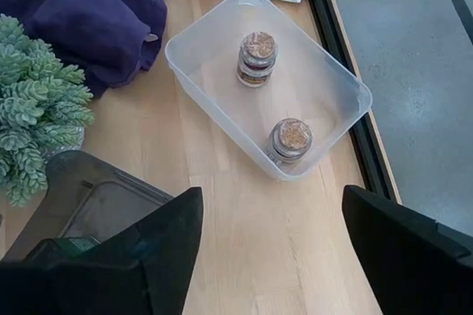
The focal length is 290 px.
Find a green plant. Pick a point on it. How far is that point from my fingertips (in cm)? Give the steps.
Where the fingertips would meet: at (270, 203), depth ≈ 10.9 cm
Green plant: at (22, 112), depth ≈ 19.7 cm
Ahead = object depth - fingertip depth = 19.7 - 10.9 = 8.8 cm
Right of the fingertips ≈ -15.9 cm
Down from the fingertips ≈ -4.6 cm
Straight-line distance = √(ahead² + right² + down²) = √(8.8² + (-15.9)² + (-4.6)²) = 18.7 cm
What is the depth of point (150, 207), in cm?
30.9
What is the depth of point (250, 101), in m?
0.351
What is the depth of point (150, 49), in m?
0.345
